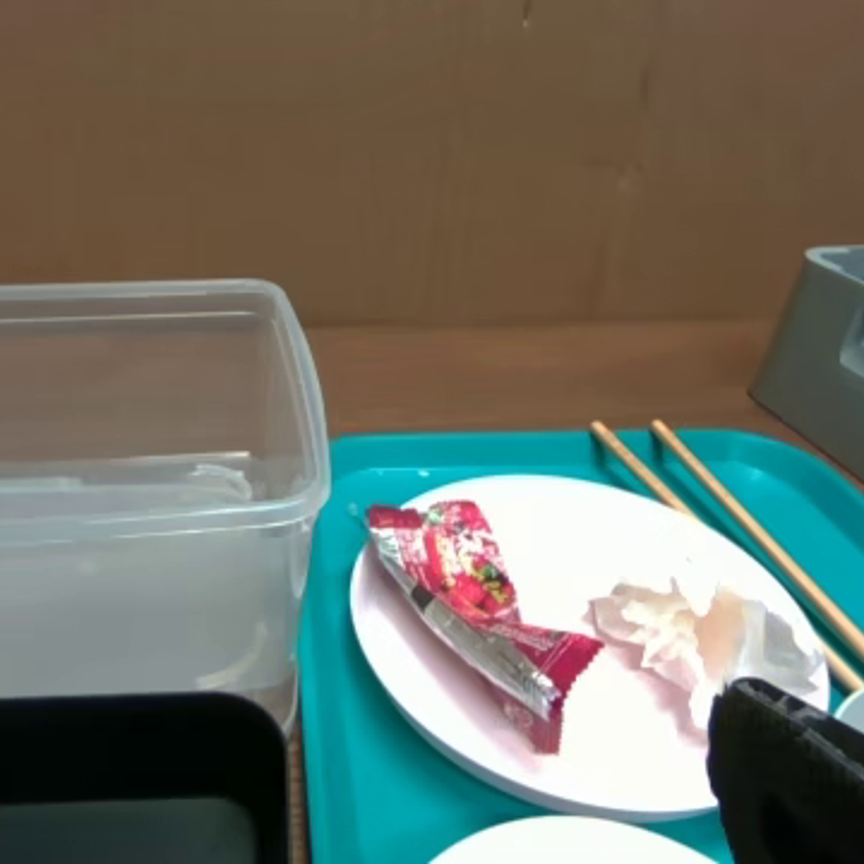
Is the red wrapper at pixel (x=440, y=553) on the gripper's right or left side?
My answer: right.

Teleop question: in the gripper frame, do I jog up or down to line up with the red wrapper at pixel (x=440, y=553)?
The gripper should go down.

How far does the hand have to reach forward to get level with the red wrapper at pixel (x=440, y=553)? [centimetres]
Estimated 21.8 cm.

